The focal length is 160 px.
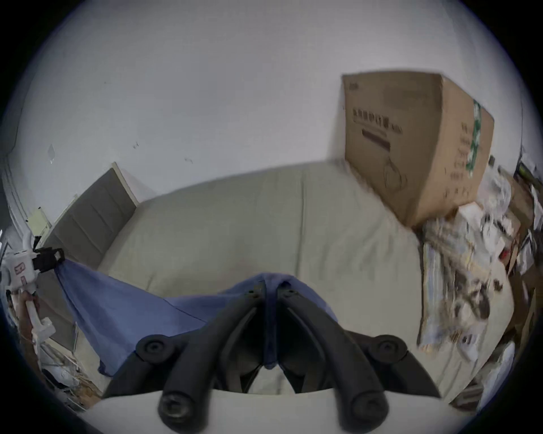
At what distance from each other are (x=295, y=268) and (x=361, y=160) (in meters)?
0.63

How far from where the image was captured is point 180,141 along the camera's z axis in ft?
2.46

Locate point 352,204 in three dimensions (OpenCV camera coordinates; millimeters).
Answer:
(307, -49, 559)

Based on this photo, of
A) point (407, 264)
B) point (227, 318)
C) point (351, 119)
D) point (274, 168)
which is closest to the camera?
point (227, 318)

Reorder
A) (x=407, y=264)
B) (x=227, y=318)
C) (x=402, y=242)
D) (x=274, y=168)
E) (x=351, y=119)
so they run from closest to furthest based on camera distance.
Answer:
(x=227, y=318)
(x=407, y=264)
(x=402, y=242)
(x=351, y=119)
(x=274, y=168)

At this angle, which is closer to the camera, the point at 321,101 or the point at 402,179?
the point at 402,179

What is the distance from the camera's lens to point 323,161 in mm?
873

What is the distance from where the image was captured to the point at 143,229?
675 millimetres

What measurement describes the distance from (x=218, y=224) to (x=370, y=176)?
690 mm

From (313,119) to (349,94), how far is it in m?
0.24

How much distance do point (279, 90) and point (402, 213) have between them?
76.3cm

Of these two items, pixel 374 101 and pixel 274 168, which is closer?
pixel 374 101

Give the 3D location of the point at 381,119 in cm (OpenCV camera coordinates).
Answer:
(41.6, -36.7, 43.7)

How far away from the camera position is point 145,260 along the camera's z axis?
50.6cm

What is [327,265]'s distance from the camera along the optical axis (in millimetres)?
401

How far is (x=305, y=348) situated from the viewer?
57 mm

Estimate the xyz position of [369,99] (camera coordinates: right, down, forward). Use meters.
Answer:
(0.402, -0.484, 0.461)

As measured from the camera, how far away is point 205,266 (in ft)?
1.51

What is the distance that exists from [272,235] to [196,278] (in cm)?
27.5

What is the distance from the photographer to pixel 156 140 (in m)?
0.71

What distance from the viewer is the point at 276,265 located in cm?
43.0

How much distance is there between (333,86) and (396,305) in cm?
94.8

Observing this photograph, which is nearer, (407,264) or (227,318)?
(227,318)
